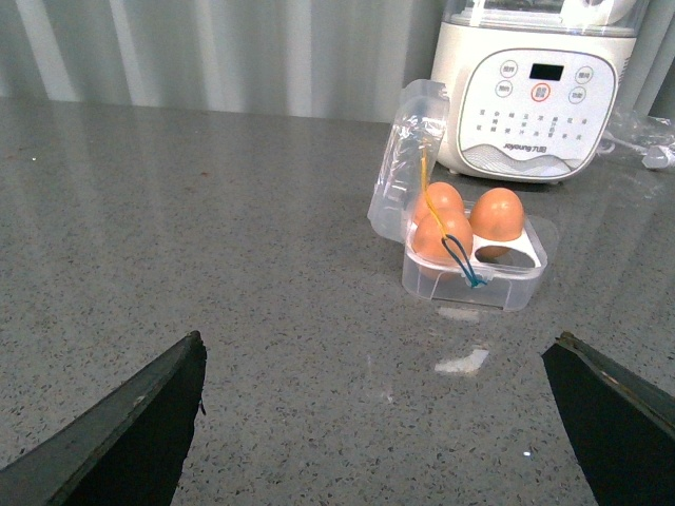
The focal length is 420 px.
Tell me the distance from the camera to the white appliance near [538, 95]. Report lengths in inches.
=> Around 17.5 in.
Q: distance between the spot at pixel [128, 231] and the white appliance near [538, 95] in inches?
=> My estimate is 17.2 in.
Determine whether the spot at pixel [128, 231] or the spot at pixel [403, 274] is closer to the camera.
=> That would be the spot at pixel [403, 274].
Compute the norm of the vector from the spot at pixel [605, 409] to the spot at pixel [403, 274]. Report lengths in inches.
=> roughly 9.7 in
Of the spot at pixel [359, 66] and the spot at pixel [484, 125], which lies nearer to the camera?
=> That's the spot at pixel [484, 125].
